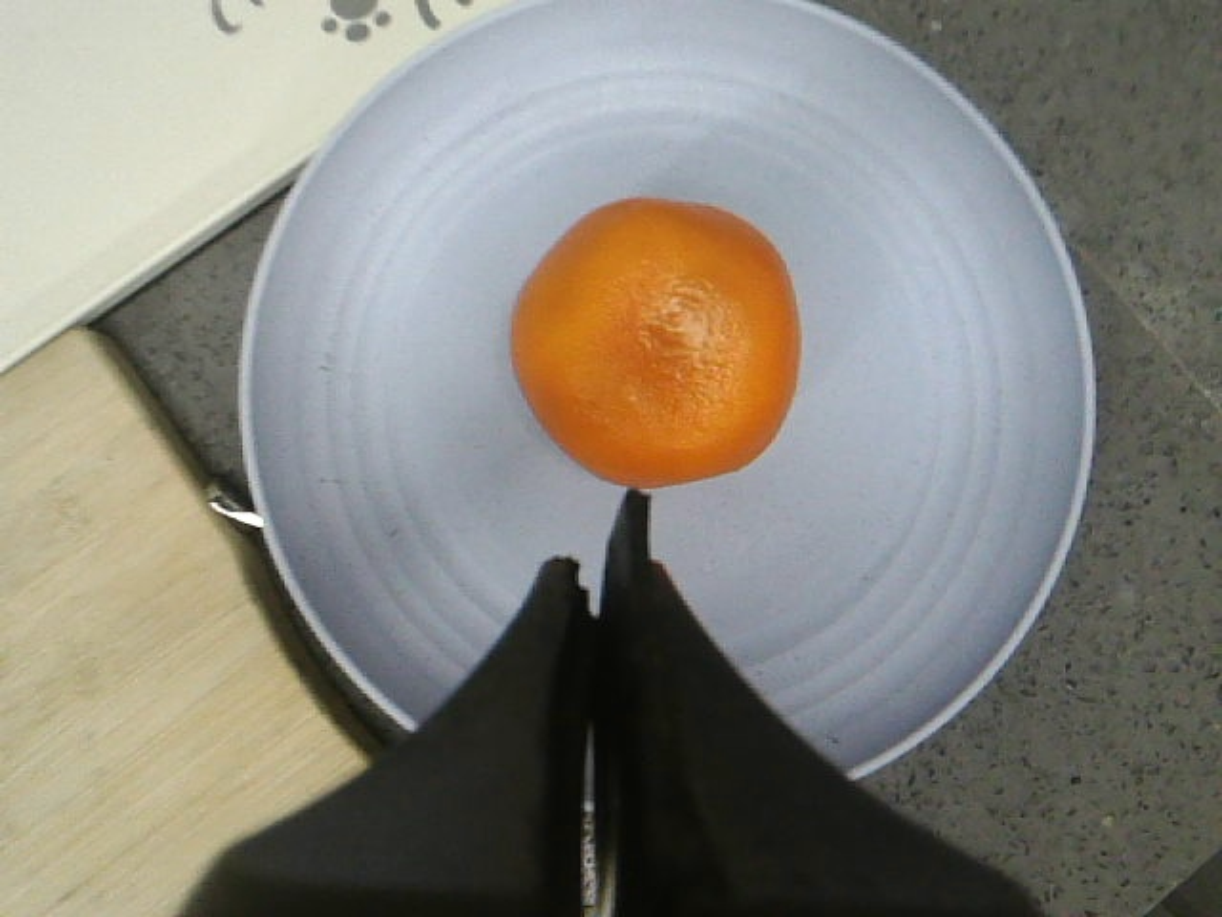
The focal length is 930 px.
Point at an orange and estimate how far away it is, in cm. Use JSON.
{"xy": [655, 319], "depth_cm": 21.8}
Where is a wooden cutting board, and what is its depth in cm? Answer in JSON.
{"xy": [163, 730], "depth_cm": 25.1}
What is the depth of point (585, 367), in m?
0.220
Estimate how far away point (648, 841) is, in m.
0.075
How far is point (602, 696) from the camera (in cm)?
11.3
